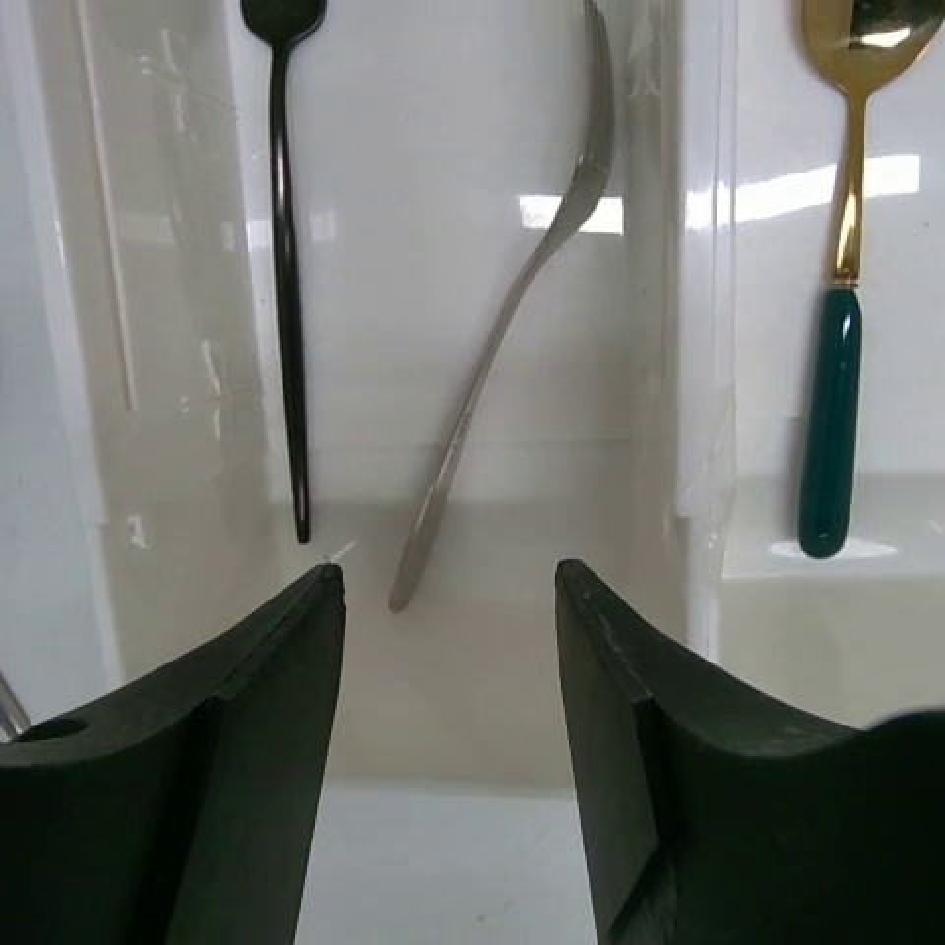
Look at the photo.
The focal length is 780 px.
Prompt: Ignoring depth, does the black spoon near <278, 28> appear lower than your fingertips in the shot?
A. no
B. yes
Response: A

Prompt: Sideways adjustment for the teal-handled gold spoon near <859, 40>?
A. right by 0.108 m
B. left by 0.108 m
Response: A

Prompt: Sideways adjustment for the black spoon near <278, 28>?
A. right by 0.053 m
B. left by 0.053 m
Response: B

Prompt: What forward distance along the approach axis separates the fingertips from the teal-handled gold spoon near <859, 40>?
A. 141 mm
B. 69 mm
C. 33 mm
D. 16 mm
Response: A

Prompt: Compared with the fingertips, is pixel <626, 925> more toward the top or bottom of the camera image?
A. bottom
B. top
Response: A

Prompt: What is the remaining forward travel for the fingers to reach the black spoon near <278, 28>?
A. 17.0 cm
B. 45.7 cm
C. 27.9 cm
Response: A

